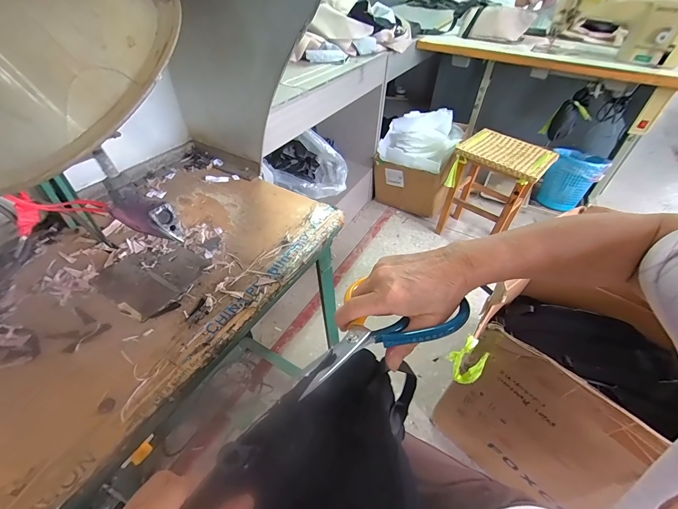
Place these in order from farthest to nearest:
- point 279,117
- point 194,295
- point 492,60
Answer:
point 492,60
point 279,117
point 194,295

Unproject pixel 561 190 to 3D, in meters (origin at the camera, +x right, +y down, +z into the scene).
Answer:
(1.259, -0.360, 1.798)

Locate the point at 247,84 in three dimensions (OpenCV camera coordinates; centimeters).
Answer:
(-13.4, -24.9, 46.5)

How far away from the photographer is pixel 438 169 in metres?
1.55

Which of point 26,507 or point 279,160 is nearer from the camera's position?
point 26,507

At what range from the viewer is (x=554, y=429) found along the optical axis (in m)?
0.59

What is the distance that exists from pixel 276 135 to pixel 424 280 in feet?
2.72

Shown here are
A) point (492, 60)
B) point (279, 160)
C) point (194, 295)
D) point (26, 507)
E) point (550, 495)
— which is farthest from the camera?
point (492, 60)

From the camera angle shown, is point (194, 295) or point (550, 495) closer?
point (194, 295)

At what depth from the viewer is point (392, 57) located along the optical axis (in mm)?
1397

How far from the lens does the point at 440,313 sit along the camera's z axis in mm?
274

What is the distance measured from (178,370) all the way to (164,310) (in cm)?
8.1

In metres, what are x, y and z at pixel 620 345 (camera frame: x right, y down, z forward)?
(0.804, 0.262, 0.907)

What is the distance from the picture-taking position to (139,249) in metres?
0.42

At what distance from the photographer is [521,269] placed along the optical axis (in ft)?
0.97

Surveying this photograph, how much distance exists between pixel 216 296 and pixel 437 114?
176.6 centimetres

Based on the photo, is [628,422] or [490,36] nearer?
[628,422]

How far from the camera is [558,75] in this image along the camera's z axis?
4.657 feet

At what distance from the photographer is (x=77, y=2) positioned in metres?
0.19

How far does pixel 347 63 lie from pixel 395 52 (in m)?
0.34

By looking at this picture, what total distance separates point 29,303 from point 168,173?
29.2 centimetres

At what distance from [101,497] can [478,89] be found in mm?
2215

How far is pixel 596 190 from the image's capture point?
1823 mm
